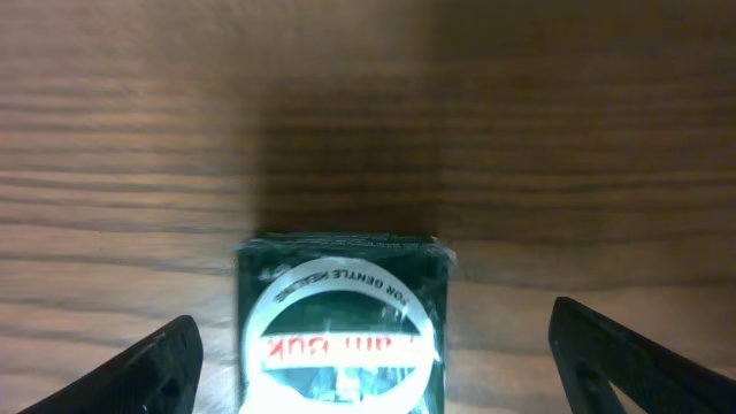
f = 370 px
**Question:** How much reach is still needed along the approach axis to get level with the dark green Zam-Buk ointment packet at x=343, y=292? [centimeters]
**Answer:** 0.6 centimeters

